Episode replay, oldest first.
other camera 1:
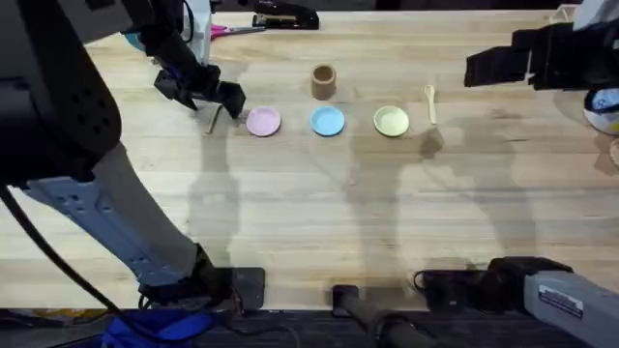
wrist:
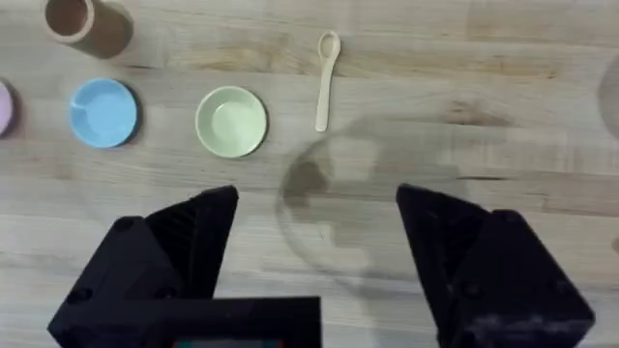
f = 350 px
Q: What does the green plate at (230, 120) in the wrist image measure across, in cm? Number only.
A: 8.1
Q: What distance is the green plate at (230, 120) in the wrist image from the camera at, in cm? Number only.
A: 39.8
